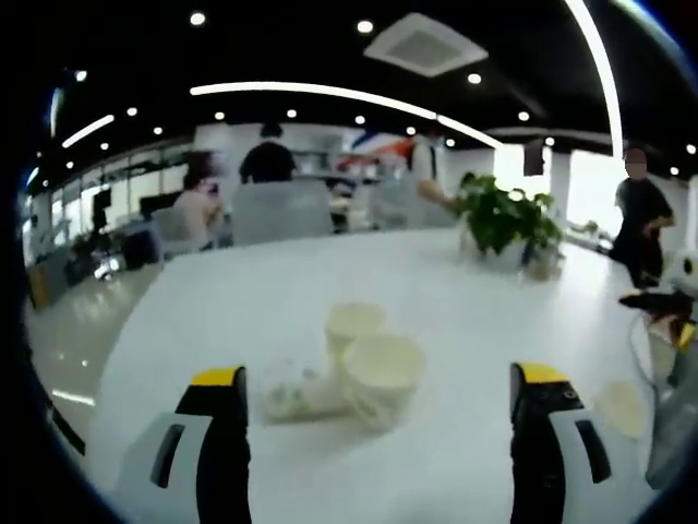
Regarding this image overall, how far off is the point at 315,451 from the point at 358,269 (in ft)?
1.662

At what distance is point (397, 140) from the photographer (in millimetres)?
5331

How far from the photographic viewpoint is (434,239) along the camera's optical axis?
1064 mm

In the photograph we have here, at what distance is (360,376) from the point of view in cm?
17.0

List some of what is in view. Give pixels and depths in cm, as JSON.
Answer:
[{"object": "patterned cup", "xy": [292, 390], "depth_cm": 18.5}, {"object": "white table", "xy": [218, 306], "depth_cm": 40.0}, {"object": "potted plant", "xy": [504, 218], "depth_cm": 60.3}]

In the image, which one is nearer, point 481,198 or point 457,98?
point 481,198

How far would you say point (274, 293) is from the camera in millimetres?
477

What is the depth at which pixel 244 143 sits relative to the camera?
3.682 m

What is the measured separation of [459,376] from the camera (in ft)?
0.885

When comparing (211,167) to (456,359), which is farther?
(211,167)

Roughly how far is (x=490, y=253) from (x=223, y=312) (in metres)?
0.798

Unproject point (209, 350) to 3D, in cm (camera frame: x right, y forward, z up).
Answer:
(-24.6, 27.4, -12.5)

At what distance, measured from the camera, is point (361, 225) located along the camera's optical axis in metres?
2.645

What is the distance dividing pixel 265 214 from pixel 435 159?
3.622 ft

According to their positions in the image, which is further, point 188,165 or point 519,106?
point 519,106

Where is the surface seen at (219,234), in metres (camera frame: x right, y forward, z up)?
(-1.443, 1.851, 0.328)

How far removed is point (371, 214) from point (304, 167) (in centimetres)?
283.4

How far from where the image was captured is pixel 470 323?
391 mm
